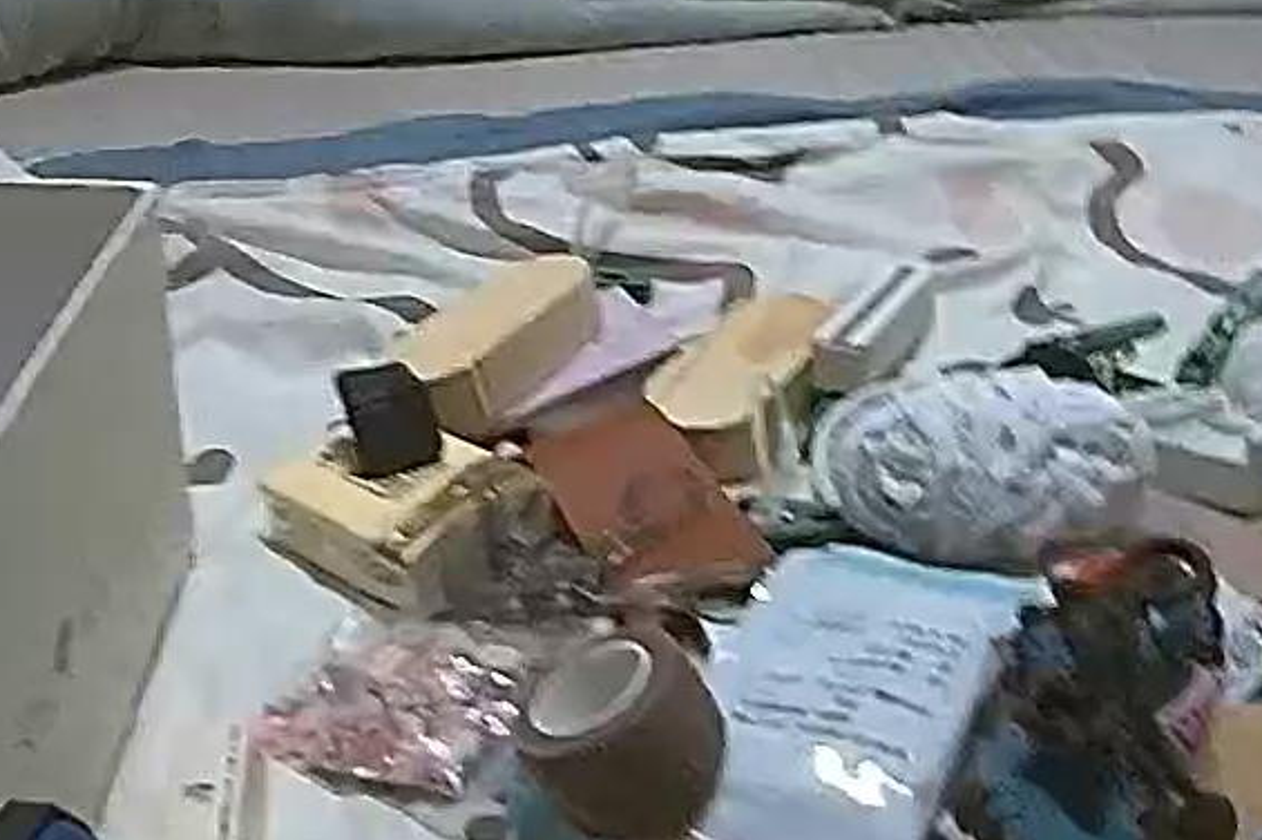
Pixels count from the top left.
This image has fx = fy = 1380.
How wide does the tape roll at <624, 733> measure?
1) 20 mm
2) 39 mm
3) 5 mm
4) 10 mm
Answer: 2)
